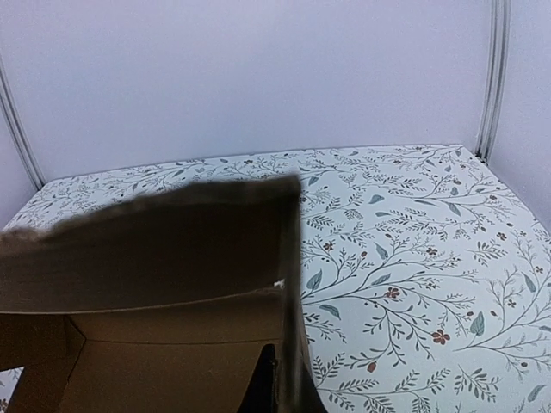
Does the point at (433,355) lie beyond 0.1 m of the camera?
Yes.
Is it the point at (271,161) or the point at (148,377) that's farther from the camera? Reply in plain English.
Of the two, the point at (271,161) and the point at (148,377), the farther is the point at (271,161).
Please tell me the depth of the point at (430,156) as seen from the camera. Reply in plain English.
The point at (430,156) lies at roughly 0.552 m from the camera.
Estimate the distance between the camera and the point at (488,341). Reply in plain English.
The camera sees the point at (488,341) at a depth of 0.226 m.
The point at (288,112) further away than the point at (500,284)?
Yes.
